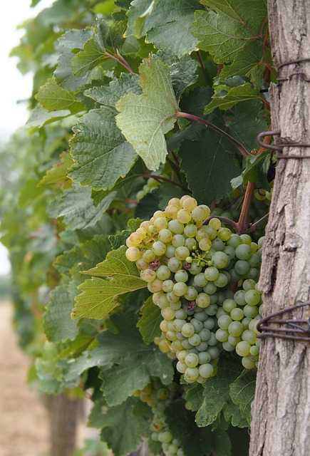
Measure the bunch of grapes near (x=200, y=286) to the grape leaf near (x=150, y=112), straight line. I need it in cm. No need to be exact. Around 17 cm.
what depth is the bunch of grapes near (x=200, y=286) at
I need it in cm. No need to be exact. Around 77 cm.
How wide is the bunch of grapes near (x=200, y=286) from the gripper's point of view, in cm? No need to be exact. 10 cm or so.
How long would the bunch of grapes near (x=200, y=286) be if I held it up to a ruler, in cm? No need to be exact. Roughly 17 cm.
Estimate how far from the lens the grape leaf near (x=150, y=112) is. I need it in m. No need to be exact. 0.78 m, roughly.
